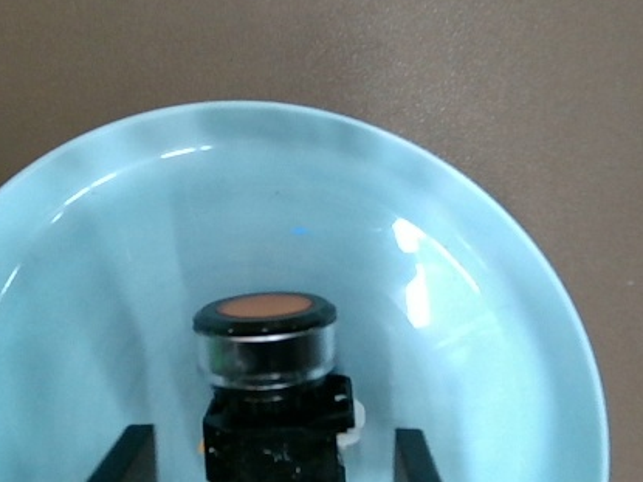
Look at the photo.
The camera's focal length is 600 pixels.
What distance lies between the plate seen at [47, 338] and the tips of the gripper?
2.8 inches

